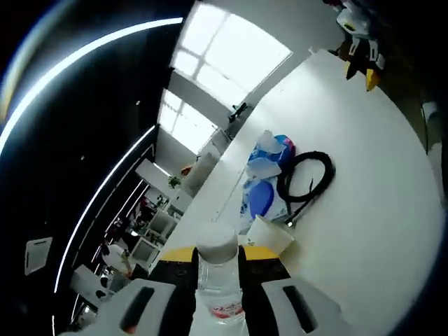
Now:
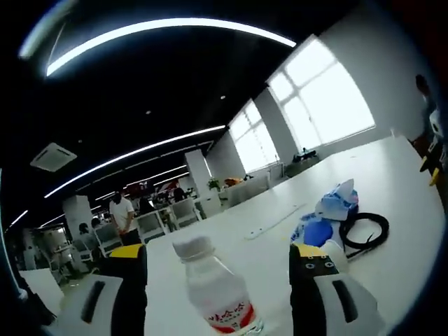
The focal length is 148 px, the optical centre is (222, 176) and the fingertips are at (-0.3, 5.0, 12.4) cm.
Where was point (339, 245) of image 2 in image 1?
[283, 204]
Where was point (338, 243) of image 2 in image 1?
[281, 203]
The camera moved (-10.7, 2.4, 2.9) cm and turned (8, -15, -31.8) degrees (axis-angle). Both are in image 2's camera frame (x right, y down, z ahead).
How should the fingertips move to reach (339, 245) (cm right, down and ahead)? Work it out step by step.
Match in image 1: (283, 204)
Lens distortion: too large to triangulate
Depth by eye ≈ 20.0 cm
Right of the camera ≈ 23.3 cm
Down from the camera ≈ 13.7 cm
Offset = (right, down, depth) - fingertips = (23.3, 13.7, 20.0) - (-0.3, 5.0, 12.4) = (23.6, 8.7, 7.6) cm
If I closed now, would that point be between the fingertips? no
